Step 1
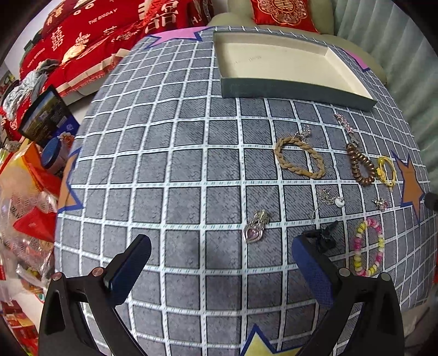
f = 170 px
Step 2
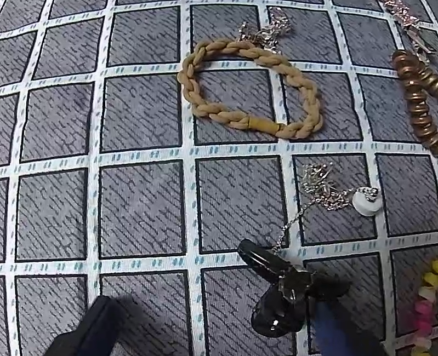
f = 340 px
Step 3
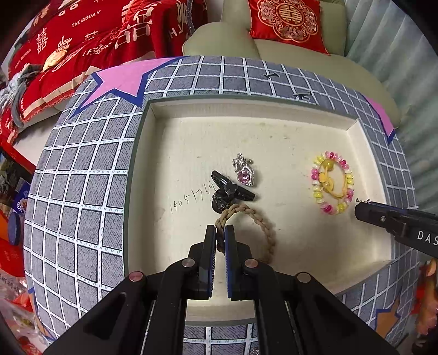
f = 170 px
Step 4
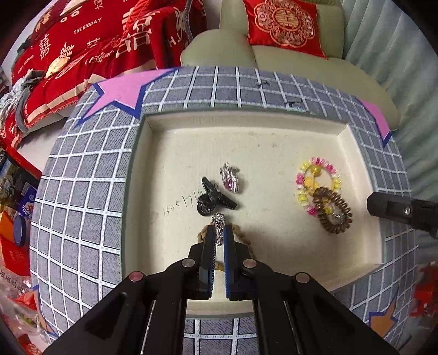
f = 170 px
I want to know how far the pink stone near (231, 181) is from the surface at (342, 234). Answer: 152 mm.
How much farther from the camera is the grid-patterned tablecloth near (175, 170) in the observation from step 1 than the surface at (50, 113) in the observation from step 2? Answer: 36 mm.
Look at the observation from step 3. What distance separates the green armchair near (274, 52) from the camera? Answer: 463 mm.
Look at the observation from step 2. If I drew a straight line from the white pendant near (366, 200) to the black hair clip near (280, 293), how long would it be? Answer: 51 mm.
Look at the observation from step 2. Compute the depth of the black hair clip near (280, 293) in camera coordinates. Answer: 111 mm.
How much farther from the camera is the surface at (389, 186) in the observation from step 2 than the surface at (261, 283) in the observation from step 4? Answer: 71 mm.
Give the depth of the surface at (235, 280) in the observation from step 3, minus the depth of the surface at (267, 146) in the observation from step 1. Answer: -116 mm.
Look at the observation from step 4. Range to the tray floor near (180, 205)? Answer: 169 mm.
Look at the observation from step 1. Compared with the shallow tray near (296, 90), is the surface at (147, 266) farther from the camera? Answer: No.
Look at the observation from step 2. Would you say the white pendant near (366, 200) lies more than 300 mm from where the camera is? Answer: No.
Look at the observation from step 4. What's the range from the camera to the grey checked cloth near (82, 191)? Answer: 173 mm.
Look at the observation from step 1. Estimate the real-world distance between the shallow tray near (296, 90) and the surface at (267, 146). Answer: 103 mm.
